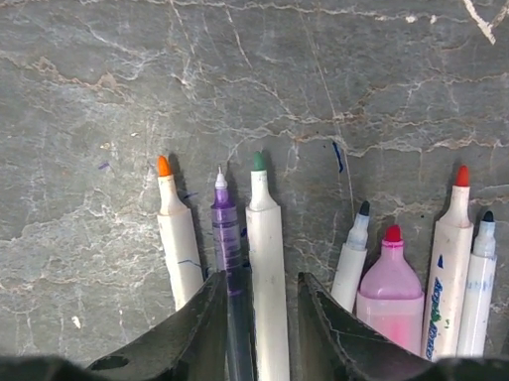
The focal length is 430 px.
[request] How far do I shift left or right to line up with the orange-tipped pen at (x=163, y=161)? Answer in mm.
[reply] Left 36 millimetres
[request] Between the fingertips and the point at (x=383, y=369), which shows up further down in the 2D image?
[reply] The point at (x=383, y=369)
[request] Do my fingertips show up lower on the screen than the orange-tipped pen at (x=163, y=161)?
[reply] Yes
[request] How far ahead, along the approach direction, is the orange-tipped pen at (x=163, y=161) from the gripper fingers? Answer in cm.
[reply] 3.4 centimetres
